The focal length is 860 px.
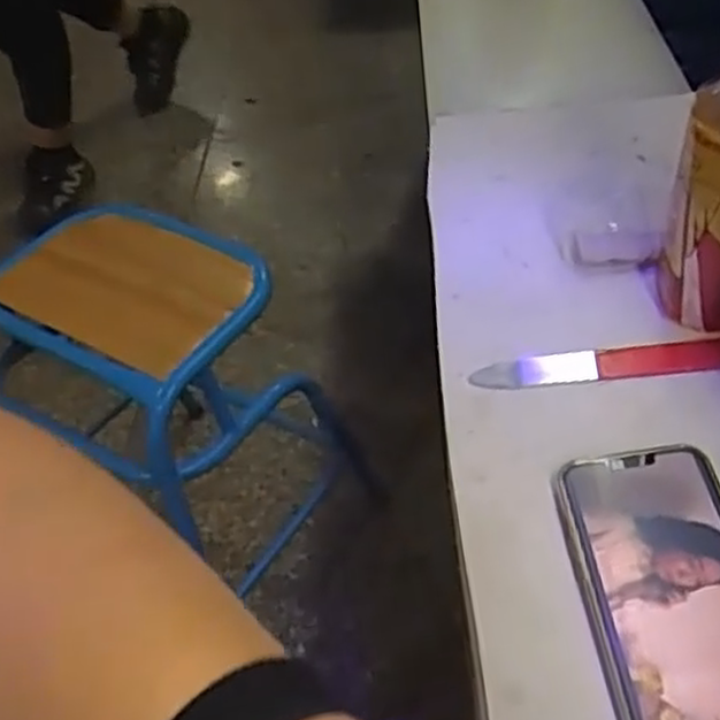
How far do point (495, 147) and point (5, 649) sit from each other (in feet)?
1.73

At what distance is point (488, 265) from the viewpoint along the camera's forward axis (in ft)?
1.88

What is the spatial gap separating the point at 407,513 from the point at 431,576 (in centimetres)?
10.3

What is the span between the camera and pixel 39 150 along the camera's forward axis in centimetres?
189.2

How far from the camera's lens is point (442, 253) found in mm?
582

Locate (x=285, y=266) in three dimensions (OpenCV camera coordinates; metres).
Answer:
(-0.142, -0.186, 1.704)

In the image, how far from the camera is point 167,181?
1981mm

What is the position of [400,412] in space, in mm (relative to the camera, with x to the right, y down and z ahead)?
(68, 82, 1397)

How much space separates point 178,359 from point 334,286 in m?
0.76

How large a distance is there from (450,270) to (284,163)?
1438mm

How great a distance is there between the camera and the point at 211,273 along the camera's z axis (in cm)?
97.5

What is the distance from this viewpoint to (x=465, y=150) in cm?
67.4

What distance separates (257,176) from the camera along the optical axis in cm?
190.0

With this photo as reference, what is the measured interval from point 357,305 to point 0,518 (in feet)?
4.30

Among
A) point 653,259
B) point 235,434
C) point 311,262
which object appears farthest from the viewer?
point 311,262

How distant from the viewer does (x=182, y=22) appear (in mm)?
1991

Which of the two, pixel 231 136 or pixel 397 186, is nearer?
pixel 397 186

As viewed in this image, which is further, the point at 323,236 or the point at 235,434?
the point at 323,236

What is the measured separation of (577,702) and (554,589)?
0.05 meters

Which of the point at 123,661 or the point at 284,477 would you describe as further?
the point at 284,477

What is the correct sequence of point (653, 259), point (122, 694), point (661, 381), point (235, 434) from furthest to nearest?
1. point (235, 434)
2. point (653, 259)
3. point (661, 381)
4. point (122, 694)

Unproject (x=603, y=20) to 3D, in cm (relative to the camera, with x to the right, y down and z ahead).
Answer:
(29.0, -40.5, 98.1)

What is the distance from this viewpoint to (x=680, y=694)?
0.37m
